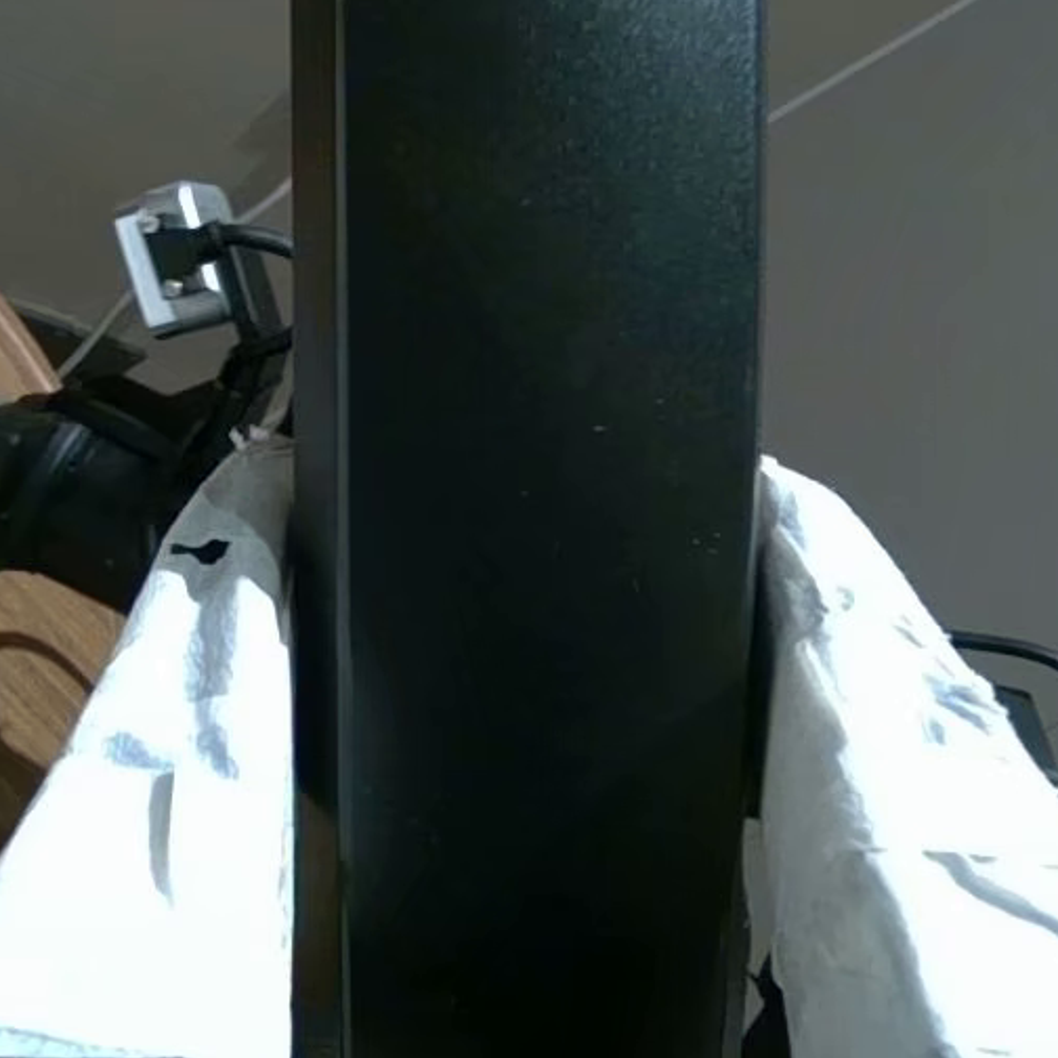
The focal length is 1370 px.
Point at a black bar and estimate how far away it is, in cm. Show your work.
Location: (527, 103)
Edge pixels: (297, 519), (752, 519)
Size in the image = 752 − 297 = 455 px
True size ≈ 3.9 cm
Distance = focal length × true size ÷ size in the image = 1370 × 3.9 ÷ 455 = 11.7 cm
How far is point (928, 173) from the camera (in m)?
1.029
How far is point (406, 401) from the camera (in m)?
0.114
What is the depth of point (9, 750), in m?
0.539
